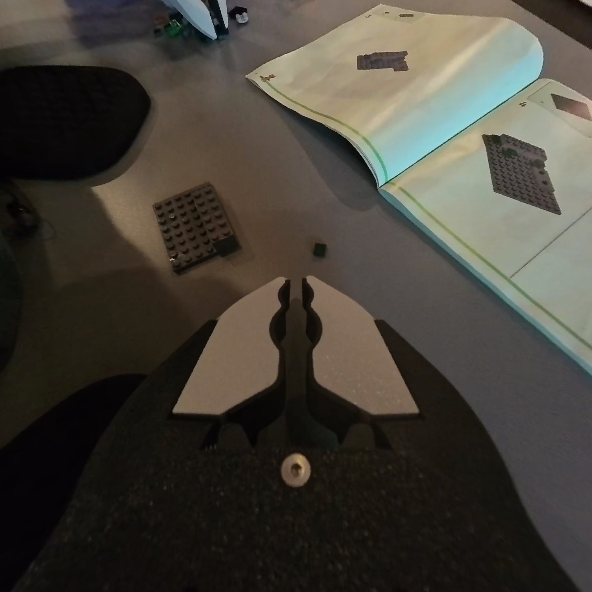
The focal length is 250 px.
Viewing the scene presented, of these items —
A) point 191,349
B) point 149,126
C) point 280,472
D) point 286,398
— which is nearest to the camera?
point 280,472

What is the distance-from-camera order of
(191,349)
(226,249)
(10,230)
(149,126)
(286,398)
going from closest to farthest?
(191,349) < (286,398) < (226,249) < (10,230) < (149,126)

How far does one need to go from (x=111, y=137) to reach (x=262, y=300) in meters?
0.223

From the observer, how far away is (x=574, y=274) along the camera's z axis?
0.148 meters

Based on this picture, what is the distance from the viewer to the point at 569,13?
9.49 inches

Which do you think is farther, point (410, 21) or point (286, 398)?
point (410, 21)

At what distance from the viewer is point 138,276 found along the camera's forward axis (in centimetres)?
17.5

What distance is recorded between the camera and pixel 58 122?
21.6 cm

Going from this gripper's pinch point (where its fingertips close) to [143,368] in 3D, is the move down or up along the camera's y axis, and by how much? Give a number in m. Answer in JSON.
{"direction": "down", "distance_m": 0.053}

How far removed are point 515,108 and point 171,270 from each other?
29.1 cm

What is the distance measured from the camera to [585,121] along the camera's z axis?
187 mm

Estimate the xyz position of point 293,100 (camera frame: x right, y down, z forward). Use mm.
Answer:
(-2, -172, 219)

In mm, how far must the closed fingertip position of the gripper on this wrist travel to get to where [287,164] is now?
114

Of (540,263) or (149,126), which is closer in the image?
(540,263)

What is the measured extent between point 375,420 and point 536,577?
33 mm

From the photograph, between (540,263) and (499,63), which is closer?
(540,263)

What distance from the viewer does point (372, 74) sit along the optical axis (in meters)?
0.210

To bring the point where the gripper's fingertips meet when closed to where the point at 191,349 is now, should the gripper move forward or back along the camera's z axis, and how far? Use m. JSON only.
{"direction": "back", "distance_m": 0.062}

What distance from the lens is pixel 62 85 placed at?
0.235 metres

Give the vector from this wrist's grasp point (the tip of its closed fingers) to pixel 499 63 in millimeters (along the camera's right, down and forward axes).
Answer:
(157, -171, 47)

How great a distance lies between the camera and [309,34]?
26.3cm

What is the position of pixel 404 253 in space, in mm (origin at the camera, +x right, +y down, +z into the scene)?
(72, -28, 165)

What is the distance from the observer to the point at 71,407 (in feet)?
0.432

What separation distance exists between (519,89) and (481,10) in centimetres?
13.5

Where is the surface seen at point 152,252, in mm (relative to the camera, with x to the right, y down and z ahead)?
(-105, -32, 181)

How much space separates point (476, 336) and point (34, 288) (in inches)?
11.58

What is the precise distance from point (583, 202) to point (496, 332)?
0.114m
